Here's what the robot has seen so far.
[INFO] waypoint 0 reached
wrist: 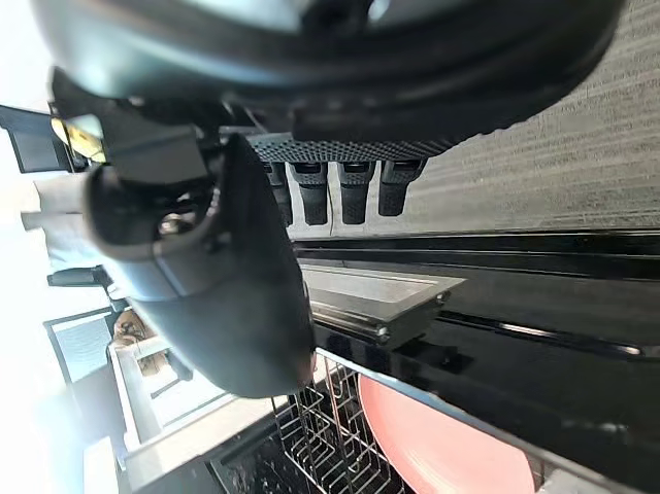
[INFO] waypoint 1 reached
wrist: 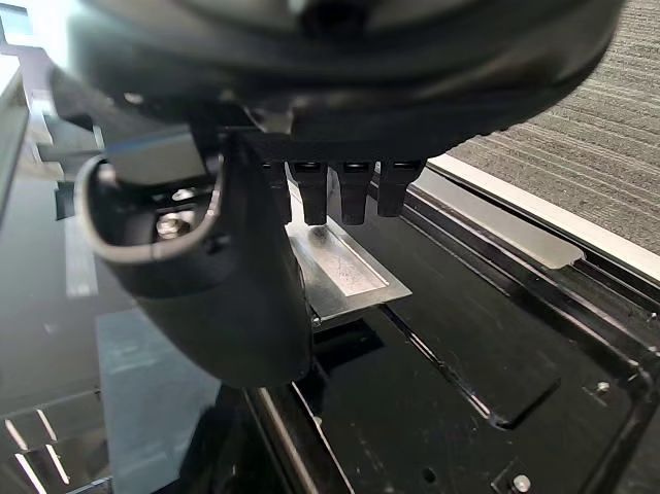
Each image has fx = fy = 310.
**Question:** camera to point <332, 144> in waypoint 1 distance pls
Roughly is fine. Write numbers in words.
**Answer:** Seven centimetres.

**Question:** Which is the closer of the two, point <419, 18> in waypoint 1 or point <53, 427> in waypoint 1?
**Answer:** Point <419, 18> in waypoint 1.

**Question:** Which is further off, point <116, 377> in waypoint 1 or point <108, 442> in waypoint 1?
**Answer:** Point <116, 377> in waypoint 1.

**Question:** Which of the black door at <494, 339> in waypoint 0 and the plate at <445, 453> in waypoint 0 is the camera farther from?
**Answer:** The plate.

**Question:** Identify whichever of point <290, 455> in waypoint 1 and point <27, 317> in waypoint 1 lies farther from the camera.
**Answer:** Point <27, 317> in waypoint 1.

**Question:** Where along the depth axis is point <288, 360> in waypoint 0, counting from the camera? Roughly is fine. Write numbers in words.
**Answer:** Six centimetres.

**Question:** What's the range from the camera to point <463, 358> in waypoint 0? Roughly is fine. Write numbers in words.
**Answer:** Ten centimetres.

